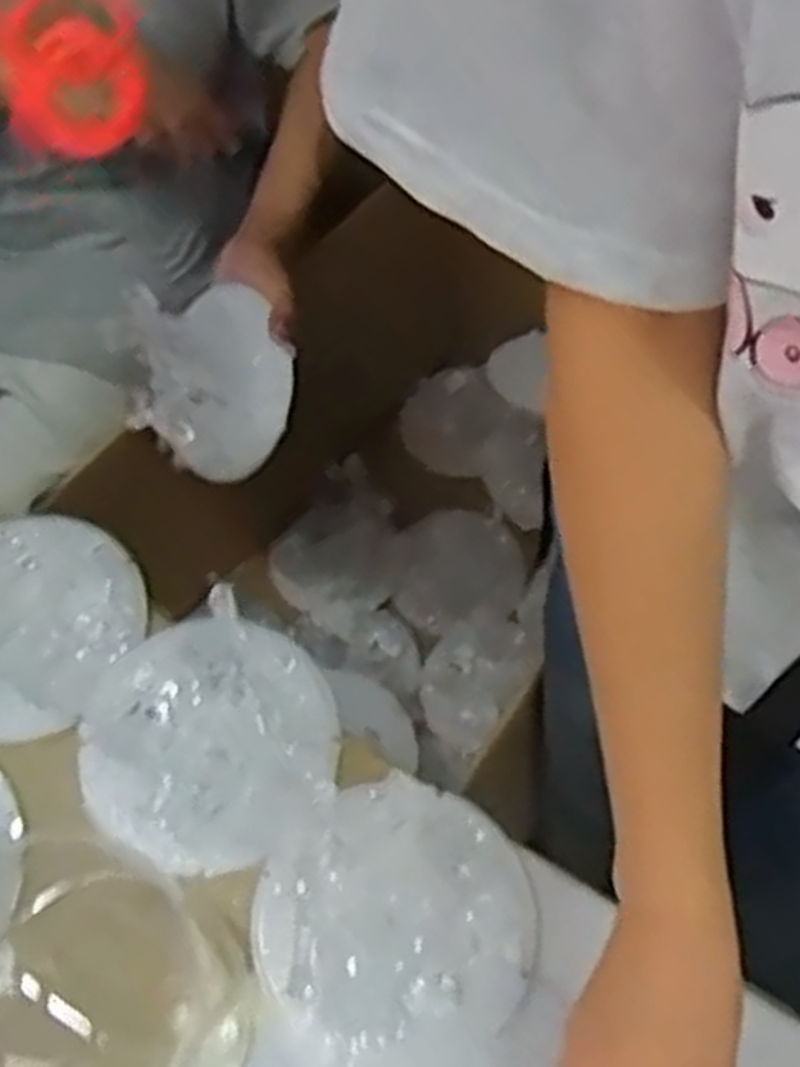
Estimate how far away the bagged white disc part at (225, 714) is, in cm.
58.4
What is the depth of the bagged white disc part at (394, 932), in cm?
54.1
